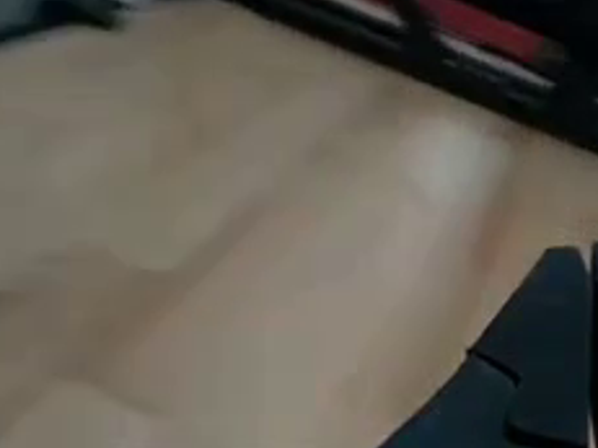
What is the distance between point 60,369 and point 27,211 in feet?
0.35

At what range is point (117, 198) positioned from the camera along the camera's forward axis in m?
0.45

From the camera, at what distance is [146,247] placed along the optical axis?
421mm

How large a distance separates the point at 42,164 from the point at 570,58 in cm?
44.9

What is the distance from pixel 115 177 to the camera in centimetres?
46.6

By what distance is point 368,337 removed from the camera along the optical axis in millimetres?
403

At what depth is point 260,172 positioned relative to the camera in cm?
51.3

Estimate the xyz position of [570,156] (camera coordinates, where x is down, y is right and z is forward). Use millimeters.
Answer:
(-55, 229, 683)

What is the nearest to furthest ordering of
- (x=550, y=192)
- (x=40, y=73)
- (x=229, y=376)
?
1. (x=229, y=376)
2. (x=40, y=73)
3. (x=550, y=192)

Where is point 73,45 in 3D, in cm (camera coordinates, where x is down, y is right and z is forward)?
(-12.1, -14.7, 60.1)

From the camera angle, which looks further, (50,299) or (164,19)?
(164,19)

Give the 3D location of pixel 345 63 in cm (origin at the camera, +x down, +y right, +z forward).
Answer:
(-13.7, 4.1, 72.2)

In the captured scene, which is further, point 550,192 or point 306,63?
point 306,63

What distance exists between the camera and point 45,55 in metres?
0.57

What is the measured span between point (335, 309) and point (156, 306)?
0.08 m

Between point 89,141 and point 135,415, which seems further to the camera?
point 89,141

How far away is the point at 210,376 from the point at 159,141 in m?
0.20

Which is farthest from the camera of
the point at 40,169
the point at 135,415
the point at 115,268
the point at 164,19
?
the point at 164,19

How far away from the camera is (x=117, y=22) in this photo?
2.113ft

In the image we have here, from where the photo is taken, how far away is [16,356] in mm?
342

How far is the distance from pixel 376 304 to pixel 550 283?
0.34 metres

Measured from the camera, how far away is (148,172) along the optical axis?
1.578 feet
